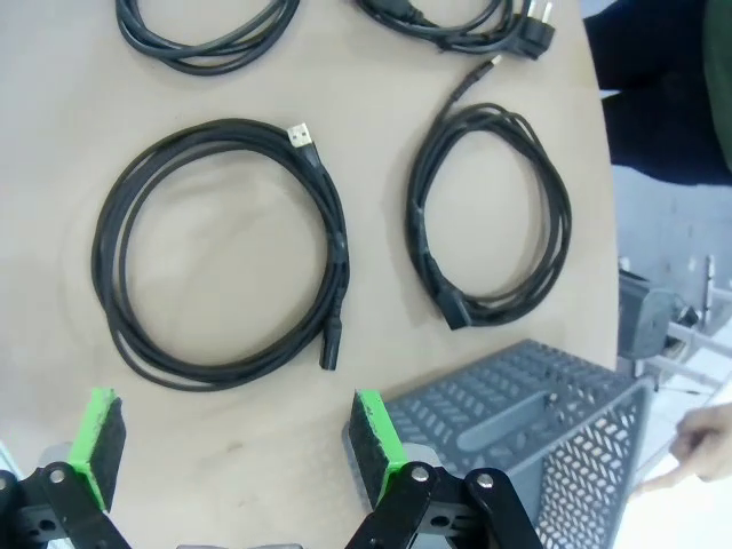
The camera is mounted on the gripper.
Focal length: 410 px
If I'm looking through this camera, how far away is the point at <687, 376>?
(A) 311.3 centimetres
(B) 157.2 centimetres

B

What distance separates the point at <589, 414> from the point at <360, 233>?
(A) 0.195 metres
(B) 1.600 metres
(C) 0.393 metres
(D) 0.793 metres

A

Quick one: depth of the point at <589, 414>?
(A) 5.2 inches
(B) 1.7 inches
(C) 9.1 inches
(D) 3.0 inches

C

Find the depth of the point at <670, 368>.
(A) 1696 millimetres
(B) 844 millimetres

A

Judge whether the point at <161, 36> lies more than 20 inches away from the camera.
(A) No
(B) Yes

A

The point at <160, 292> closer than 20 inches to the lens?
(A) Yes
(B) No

A

